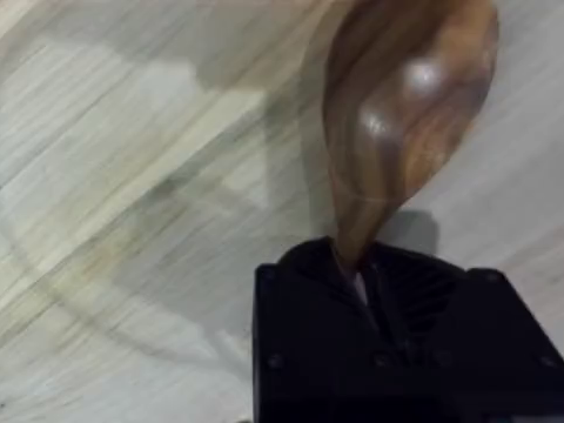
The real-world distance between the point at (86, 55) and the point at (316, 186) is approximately 0.120 metres.
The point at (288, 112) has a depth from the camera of 0.196 metres.
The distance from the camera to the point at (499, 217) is 0.217 metres.
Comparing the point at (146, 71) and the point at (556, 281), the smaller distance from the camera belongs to the point at (146, 71).
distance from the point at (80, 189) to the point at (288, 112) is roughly 0.106 metres
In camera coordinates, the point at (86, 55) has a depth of 0.183 metres.
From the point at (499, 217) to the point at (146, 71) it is 0.181 metres.
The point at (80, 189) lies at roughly 0.201 metres from the camera.
